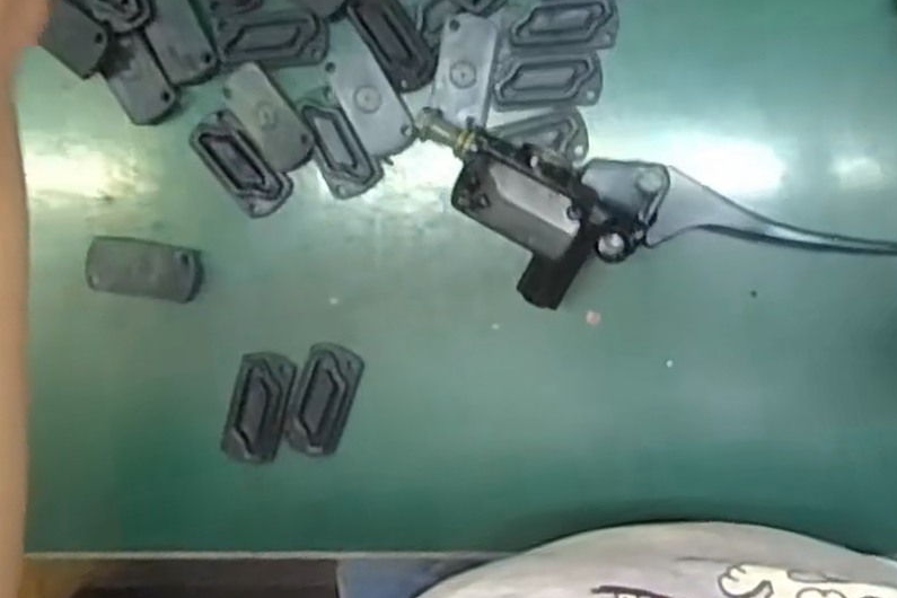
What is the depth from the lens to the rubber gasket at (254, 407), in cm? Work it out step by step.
Opposite edges: (273, 352), (245, 462)
True size across the view ~ 5.0 cm
Size in pixels = sqrt((273 - 245)**2 + (462 - 352)**2) = 114 px
Focal length ~ 890 px
Depth = focal length * true size / size in pixels = 890 * 5.0 / 114 = 39.0 cm
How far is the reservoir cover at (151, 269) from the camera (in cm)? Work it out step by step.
Opposite edges: (85, 261), (203, 279)
True size across the view ~ 5.3 cm
Size in pixels = sqrt((203 - 85)**2 + (279 - 261)**2) = 119 px
Depth = focal length * true size / size in pixels = 890 * 5.3 / 119 = 39.6 cm
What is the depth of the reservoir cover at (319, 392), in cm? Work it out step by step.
Opposite edges: (339, 345), (303, 454)
True size across the view ~ 5.0 cm
Size in pixels = sqrt((339 - 303)**2 + (454 - 345)**2) = 115 px
Depth = focal length * true size / size in pixels = 890 * 5.0 / 115 = 38.7 cm
